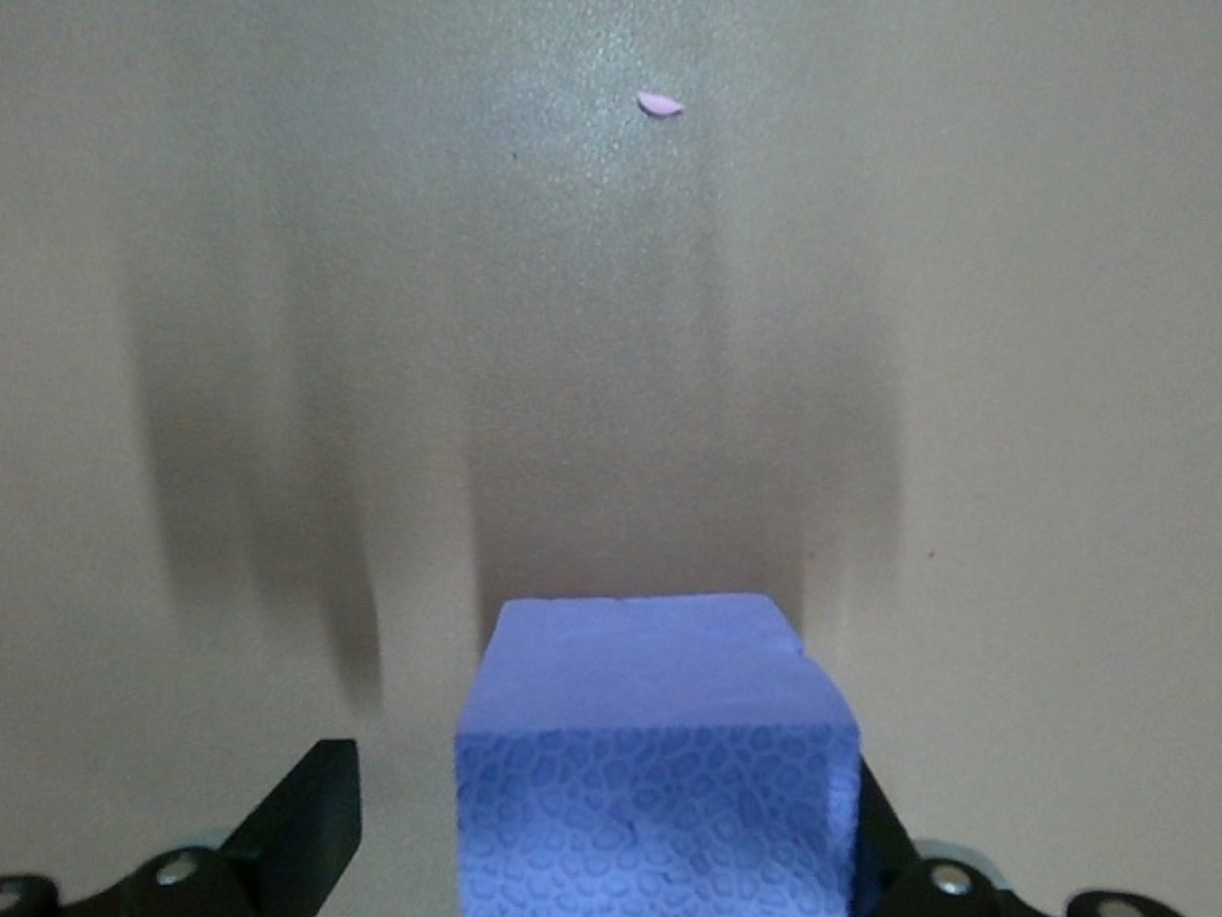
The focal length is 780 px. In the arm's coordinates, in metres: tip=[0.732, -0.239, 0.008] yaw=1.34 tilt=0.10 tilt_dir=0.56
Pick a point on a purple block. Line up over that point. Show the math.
Purple block: at (658, 753)
Spot straight below the gripper: (590, 786)
Error right in the image ≈ 0.011 m
Error up in the image ≈ 0.033 m
Image right, in the arm's axes = (cos(yaw), sin(yaw)) = (cos(1.34), sin(1.34)) = (0.229, 0.973)
Image up, in the arm's axes = (-sin(yaw), cos(yaw)) = (-0.973, 0.229)
Move = error right * image right + error up * image up = 0.011 * (0.229, 0.973) + 0.033 * (-0.973, 0.229) = (-0.030, 0.018) m
Goal = tip + move = (0.732, -0.239) + (-0.030, 0.018) = (0.702, -0.221) m
Distance to move = sqrt((-0.030)^2 + 0.018^2) = 0.035 m
Lined up before moving (within 0.02 m)? 0.035 >= 0.02, so no
